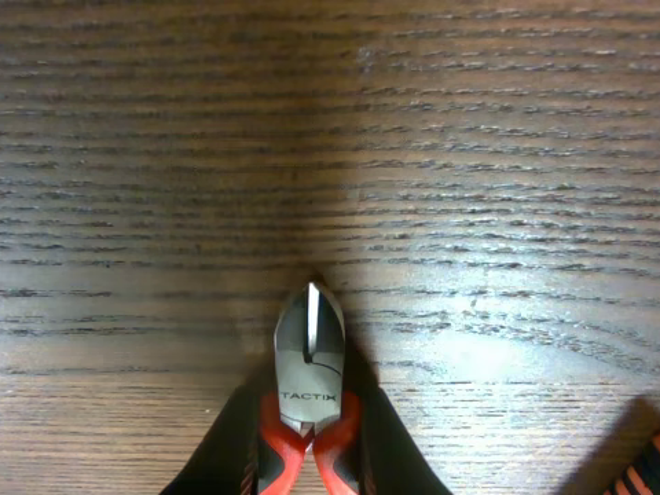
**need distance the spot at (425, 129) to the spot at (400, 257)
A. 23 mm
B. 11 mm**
A. 23 mm

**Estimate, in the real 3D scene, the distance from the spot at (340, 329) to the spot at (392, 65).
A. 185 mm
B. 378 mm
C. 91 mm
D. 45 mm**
D. 45 mm

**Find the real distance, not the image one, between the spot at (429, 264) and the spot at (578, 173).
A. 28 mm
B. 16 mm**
A. 28 mm

